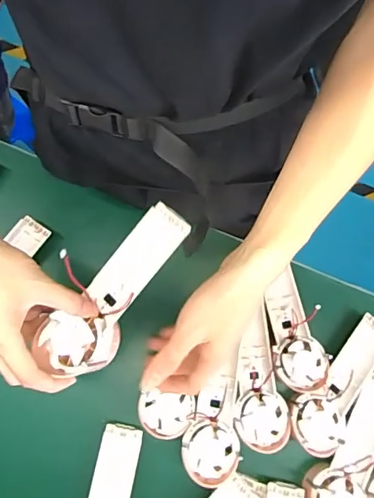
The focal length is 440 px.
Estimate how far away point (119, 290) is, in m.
0.38
